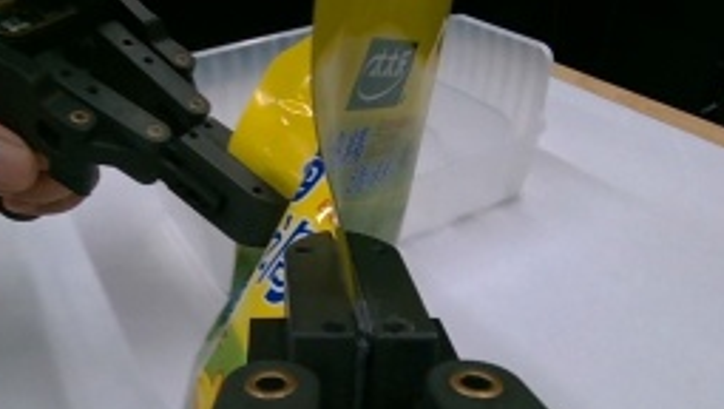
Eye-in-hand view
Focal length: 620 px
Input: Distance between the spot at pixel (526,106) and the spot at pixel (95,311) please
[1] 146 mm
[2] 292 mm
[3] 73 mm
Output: [2]
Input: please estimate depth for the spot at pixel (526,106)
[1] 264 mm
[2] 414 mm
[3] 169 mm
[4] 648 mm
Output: [2]
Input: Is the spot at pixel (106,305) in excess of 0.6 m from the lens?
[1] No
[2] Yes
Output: [1]
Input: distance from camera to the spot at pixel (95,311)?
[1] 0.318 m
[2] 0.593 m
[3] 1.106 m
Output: [1]
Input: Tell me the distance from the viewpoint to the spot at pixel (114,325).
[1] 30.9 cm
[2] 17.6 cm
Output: [1]
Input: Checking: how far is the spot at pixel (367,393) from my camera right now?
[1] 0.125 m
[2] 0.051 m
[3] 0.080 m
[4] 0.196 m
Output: [3]
